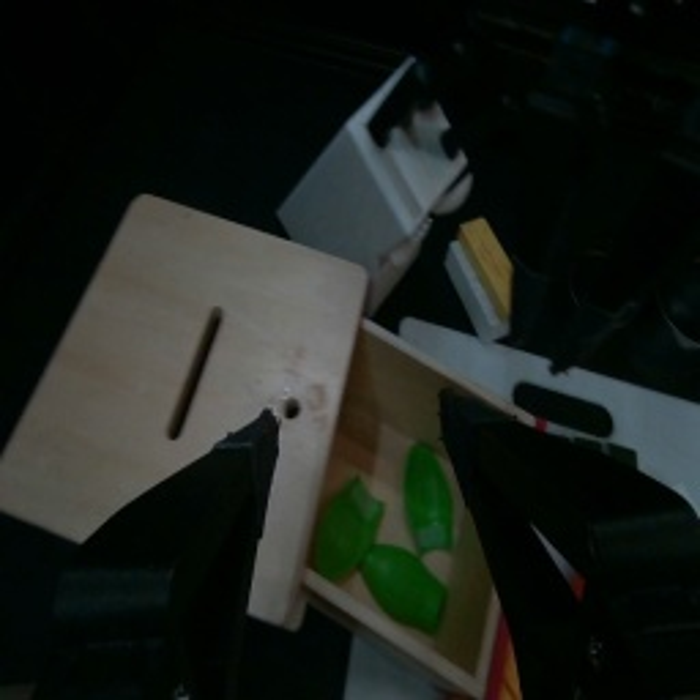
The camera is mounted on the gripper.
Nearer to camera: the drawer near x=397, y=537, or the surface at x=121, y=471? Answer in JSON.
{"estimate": "surface at x=121, y=471"}

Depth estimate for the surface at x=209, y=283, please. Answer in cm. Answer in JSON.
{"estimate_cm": 22.5}

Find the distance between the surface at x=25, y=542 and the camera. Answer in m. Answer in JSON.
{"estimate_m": 0.296}

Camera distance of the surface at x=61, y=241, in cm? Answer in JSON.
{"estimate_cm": 37.8}

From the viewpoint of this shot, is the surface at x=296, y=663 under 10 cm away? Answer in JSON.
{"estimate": false}

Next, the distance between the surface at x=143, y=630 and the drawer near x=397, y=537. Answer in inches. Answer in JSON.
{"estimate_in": 10.0}

